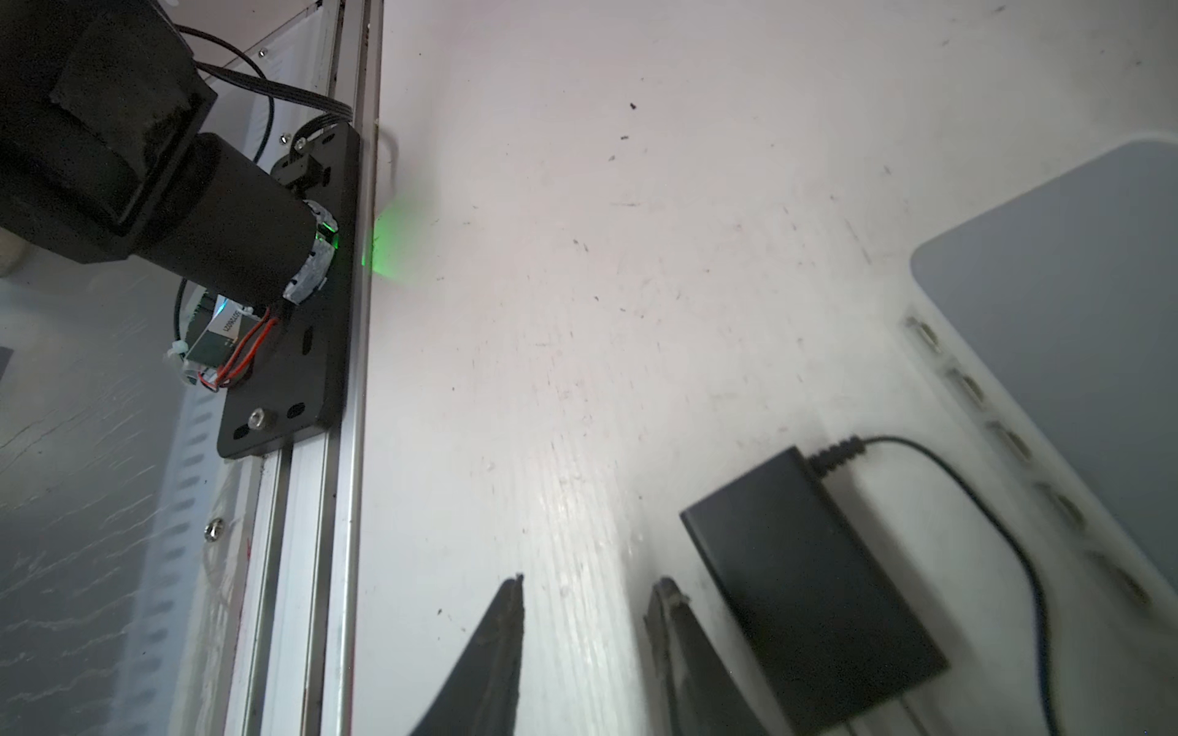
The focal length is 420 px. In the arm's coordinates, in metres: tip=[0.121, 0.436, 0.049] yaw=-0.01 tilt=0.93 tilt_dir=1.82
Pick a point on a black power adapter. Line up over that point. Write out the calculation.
Black power adapter: pixel (810, 592)
Going straight down, the gripper lands at: (624, 586)
Gap right in the picture ≈ 0.051 m
Gap up in the picture ≈ 0.000 m
Picture right, in the arm's axes = (cos(yaw), sin(yaw)) = (cos(-0.01), sin(-0.01)) = (1.000, -0.010)
Picture up, in the arm's axes = (-sin(yaw), cos(yaw)) = (0.010, 1.000)
Move = gap right × picture right + gap up × picture up = 0.051 × (1.000, -0.010) + 0.000 × (0.010, 1.000) = (0.051, -0.001) m
New position = tip + move = (0.121, 0.436) + (0.051, -0.001) = (0.172, 0.435) m
Length of the move = √(0.051² + (-0.001)²) = 0.051 m
Lined up already (within 0.02 m)? 0.051 ≥ 0.02, so no
